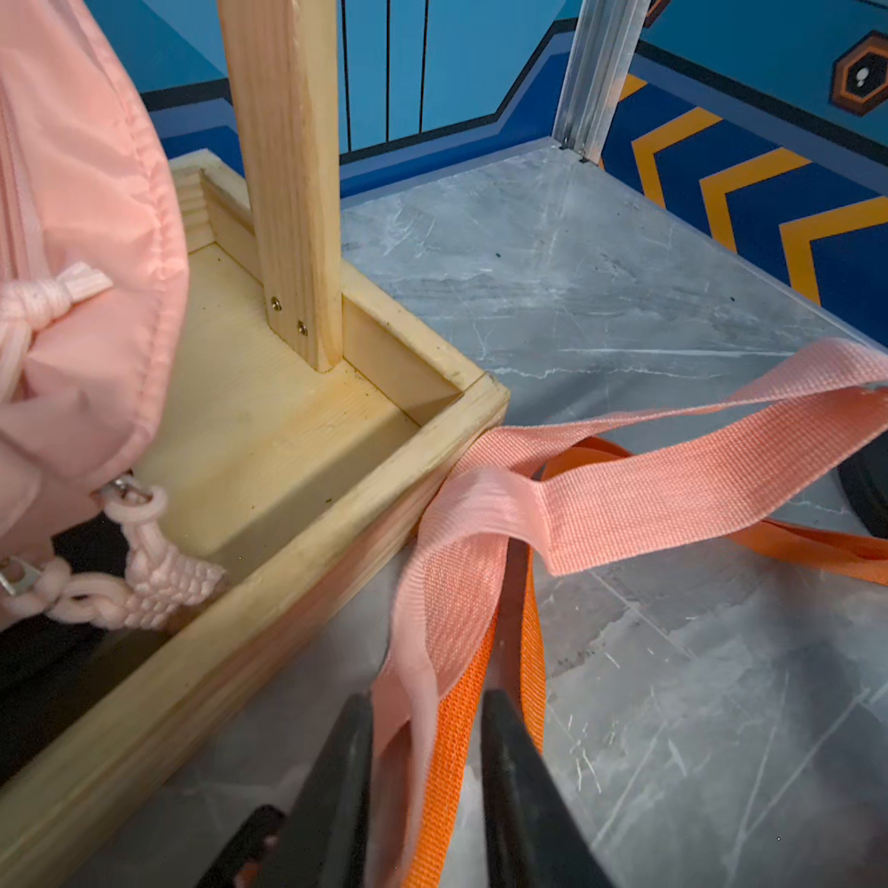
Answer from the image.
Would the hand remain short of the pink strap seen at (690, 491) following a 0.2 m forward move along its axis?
no

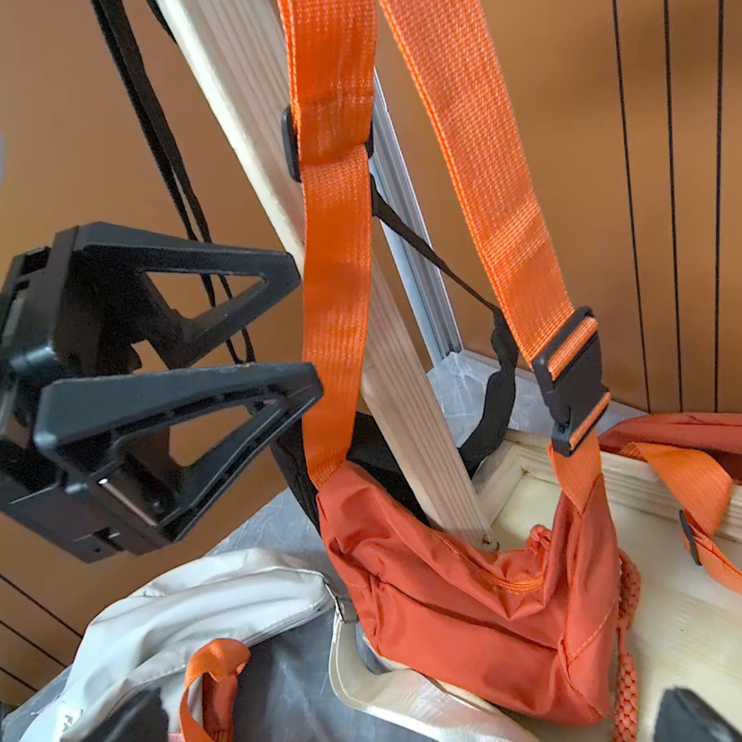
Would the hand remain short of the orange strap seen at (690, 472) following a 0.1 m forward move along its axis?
yes

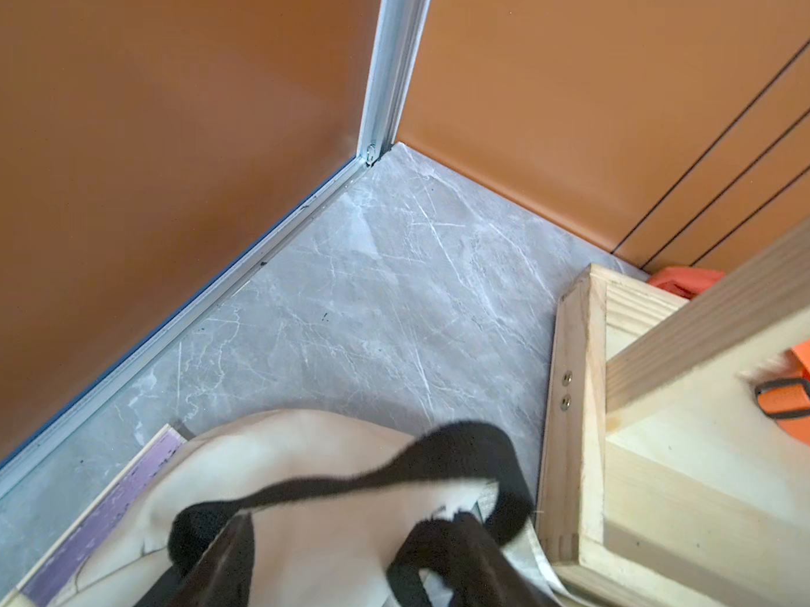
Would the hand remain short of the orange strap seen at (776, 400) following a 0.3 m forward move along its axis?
no

